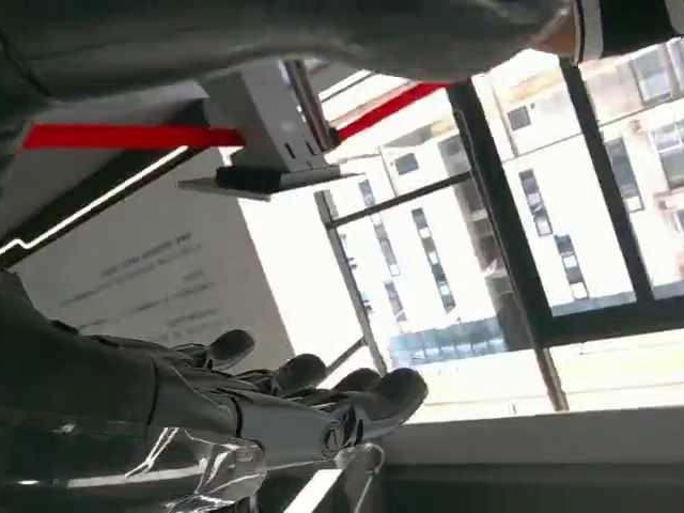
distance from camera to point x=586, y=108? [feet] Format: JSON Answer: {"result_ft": 10.1}
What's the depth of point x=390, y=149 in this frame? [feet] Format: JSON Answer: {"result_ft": 12.9}
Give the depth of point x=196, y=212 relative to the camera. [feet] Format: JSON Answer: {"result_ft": 11.4}
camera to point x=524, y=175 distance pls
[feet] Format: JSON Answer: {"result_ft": 11.1}
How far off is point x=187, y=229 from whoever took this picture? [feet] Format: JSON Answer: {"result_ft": 11.6}
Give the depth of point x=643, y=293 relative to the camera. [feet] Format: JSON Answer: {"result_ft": 10.4}
